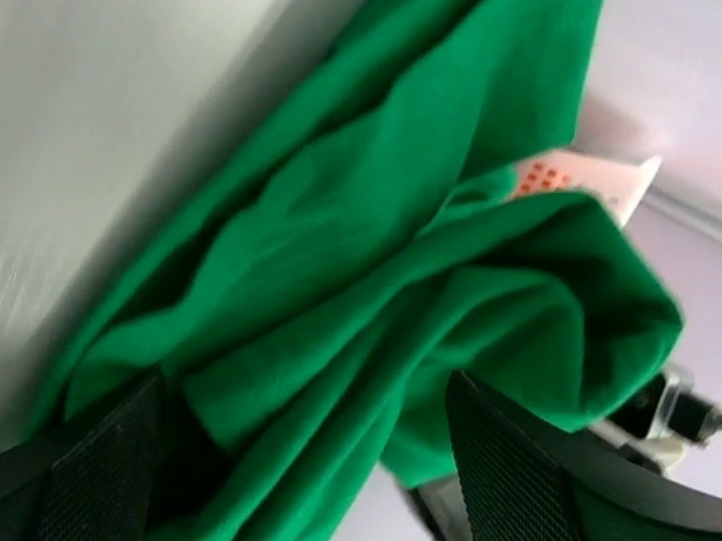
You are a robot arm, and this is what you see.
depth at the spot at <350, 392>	17 centimetres
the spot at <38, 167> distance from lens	8 centimetres
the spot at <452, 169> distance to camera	16 centimetres
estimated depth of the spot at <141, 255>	11 centimetres
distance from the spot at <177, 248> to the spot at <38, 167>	4 centimetres
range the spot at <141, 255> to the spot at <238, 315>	3 centimetres
